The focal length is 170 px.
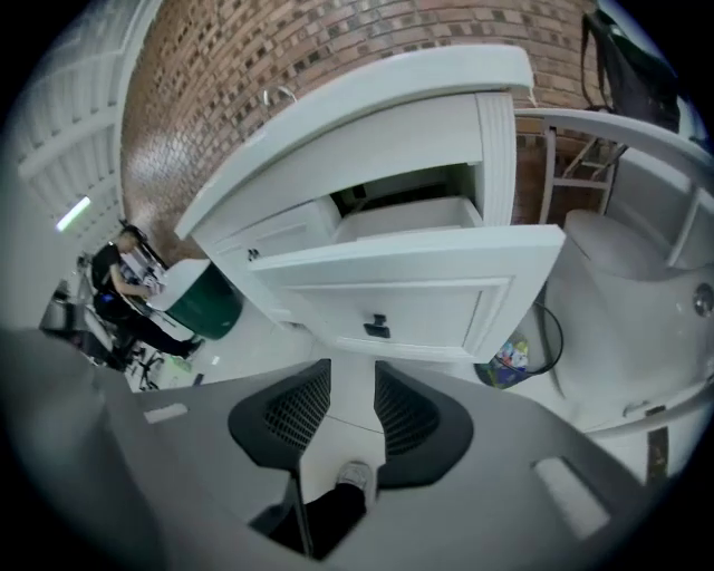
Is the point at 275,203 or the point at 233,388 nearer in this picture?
the point at 233,388

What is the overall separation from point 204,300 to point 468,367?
1.69 metres

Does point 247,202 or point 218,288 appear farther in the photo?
point 218,288

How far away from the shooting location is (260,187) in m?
0.30

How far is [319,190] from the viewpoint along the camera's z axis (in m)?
0.28

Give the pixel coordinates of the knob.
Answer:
(378, 326)

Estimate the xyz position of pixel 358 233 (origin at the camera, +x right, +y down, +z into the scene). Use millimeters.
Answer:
(4, -100, 333)

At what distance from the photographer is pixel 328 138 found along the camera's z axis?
209 mm

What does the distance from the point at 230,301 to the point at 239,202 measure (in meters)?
1.30

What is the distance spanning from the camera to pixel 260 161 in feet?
0.74

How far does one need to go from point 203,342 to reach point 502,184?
221.6 centimetres

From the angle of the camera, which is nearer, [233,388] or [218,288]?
[233,388]

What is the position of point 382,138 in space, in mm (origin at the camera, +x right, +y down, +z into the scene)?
(36, -204, 194)

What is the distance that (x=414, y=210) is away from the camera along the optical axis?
0.27 m

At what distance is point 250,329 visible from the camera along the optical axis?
45.56 inches

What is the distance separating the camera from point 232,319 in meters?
1.28

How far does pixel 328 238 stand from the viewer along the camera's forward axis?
1.177 ft

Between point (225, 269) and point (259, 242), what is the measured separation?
355mm
